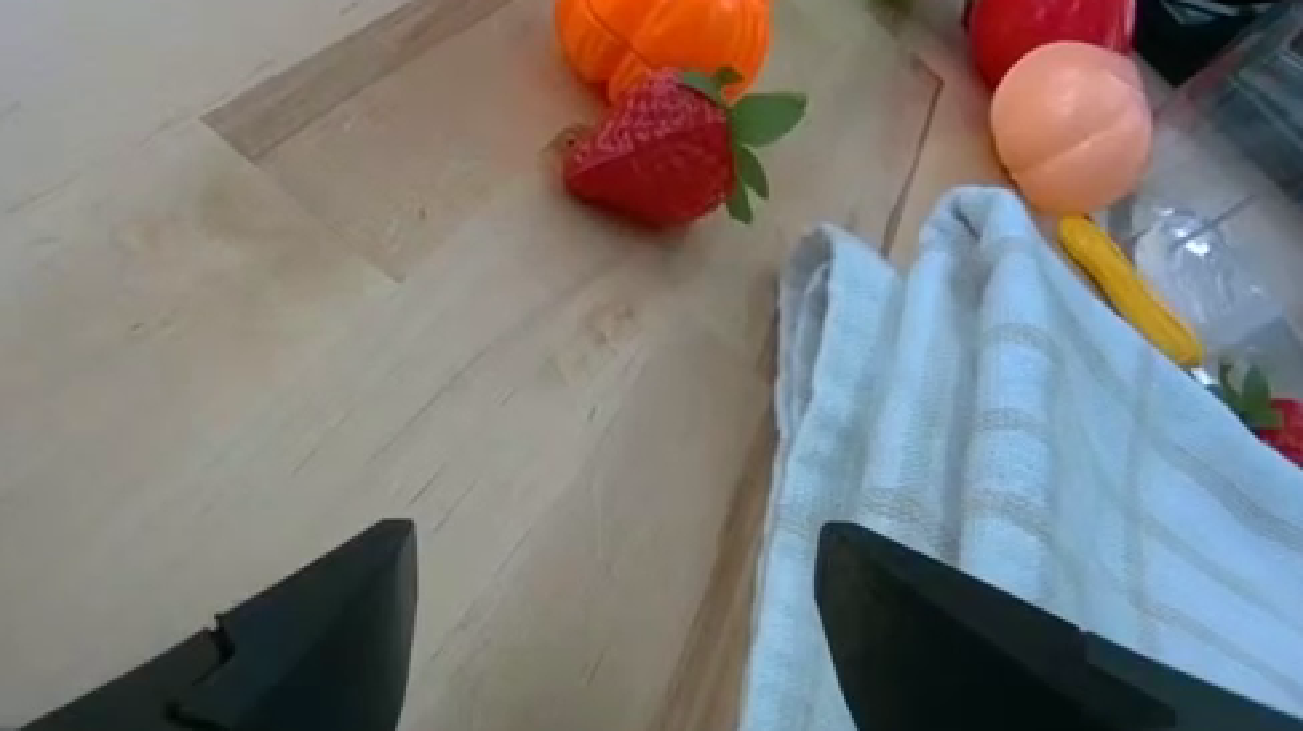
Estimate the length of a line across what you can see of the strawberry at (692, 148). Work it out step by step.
Actual span ~ 3.6 cm
Edge pixels: (608, 116), (765, 176)
Span in pixels = sqrt((765 - 608)**2 + (176 - 116)**2) = 168 px
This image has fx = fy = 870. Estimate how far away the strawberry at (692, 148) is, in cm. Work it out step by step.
Distance from the camera = focal length * actual span / span in pixels = 870 * 3.6 / 168 = 18.6 cm
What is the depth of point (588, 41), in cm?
19.3
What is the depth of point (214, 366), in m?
0.125
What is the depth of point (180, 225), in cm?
13.4
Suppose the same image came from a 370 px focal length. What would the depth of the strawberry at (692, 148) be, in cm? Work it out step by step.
Distance from the camera = focal length * actual span / span in pixels = 370 * 3.6 / 168 = 7.9 cm
